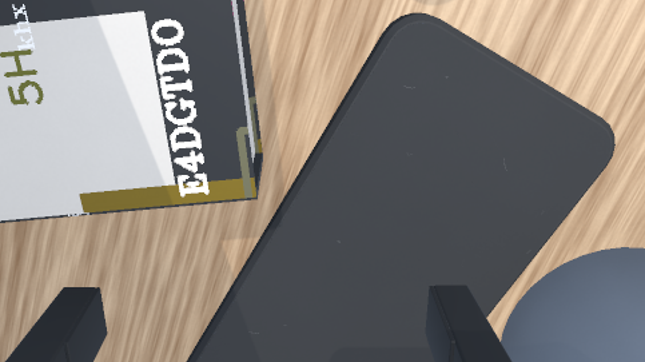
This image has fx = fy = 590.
Q1. distance from camera to the phone seen at (387, 227)?
A: 310 millimeters B: 170 millimeters
A1. B: 170 millimeters

Q2. distance from camera to the spot at pixel (303, 242)?
A: 322 millimeters B: 609 millimeters C: 170 millimeters D: 1153 millimeters
A2. C: 170 millimeters

Q3. distance from camera to the spot at pixel (307, 131)?
A: 167 millimeters B: 91 millimeters
A3. A: 167 millimeters

Q4. distance from camera to the spot at pixel (274, 116)?
A: 165 millimeters B: 82 millimeters C: 334 millimeters D: 40 millimeters
A4. A: 165 millimeters

